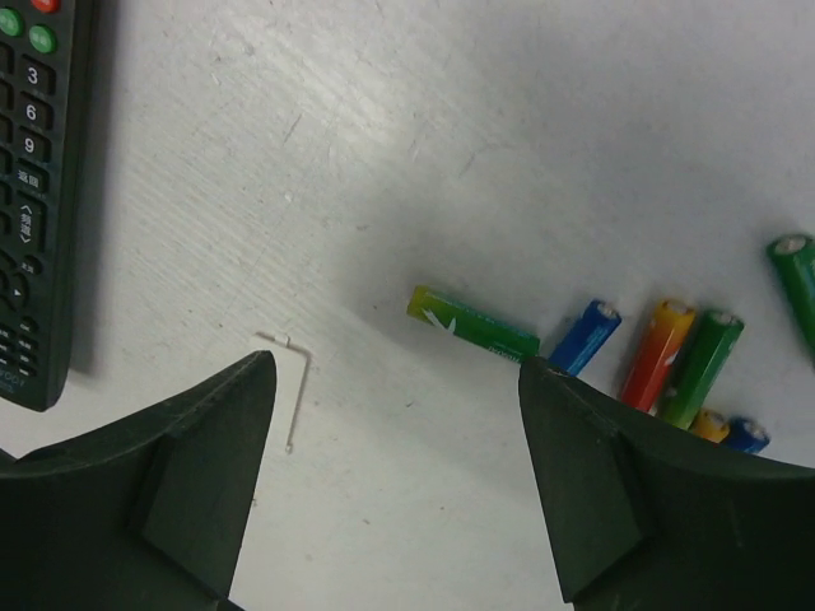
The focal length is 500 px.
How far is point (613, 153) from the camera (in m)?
0.130
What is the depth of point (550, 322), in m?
0.159
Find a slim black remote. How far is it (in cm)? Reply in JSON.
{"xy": [46, 35], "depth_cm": 13.4}
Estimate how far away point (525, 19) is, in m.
0.120
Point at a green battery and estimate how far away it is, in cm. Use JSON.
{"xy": [434, 308], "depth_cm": 16.1}
